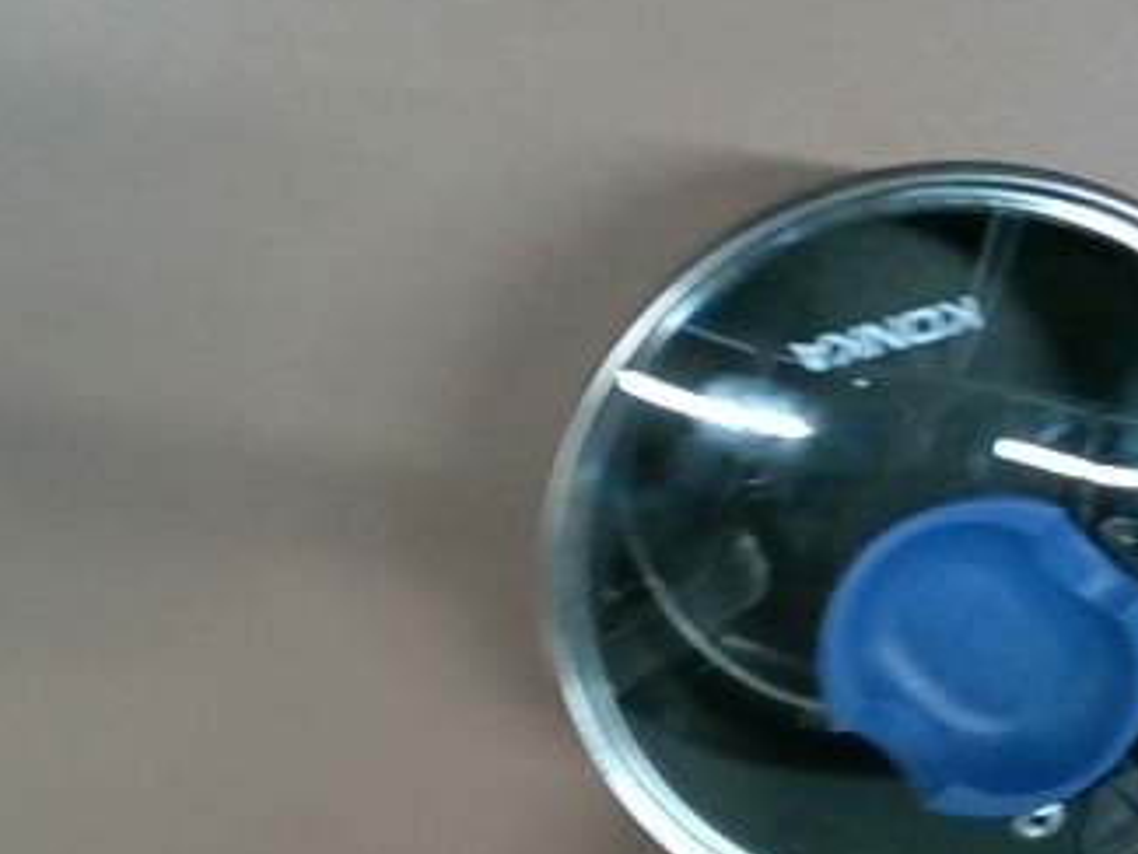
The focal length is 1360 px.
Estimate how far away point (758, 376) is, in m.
0.31
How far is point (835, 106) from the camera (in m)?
0.34
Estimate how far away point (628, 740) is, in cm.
29.8
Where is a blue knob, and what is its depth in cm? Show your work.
Pixel: (989, 652)
Endpoints: (891, 760), (1094, 547)
Size in pixels = sqrt((1094 - 891)^2 + (760 - 547)^2) = 294 px
Real size ≈ 5.3 cm
Distance from the camera = focal length * real size / size in pixels = 1360 * 5.3 / 294 = 24.5 cm
